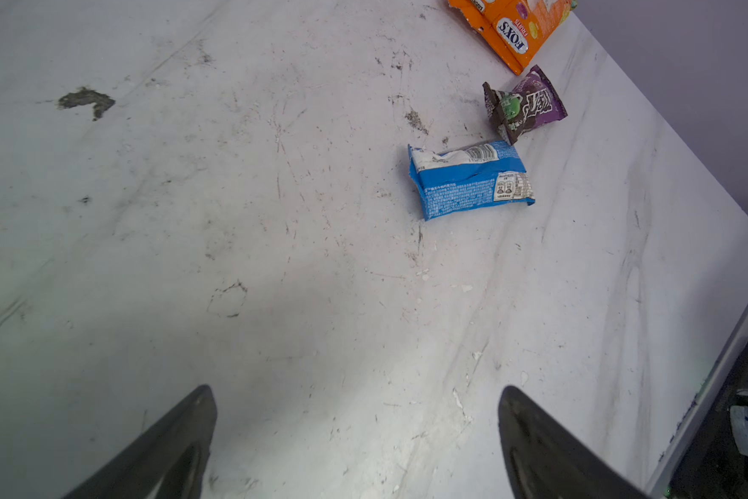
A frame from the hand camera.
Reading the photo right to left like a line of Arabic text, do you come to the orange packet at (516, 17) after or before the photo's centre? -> before
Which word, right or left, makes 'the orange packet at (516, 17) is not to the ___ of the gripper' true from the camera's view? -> left
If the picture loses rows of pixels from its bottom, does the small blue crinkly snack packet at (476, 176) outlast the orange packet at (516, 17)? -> no
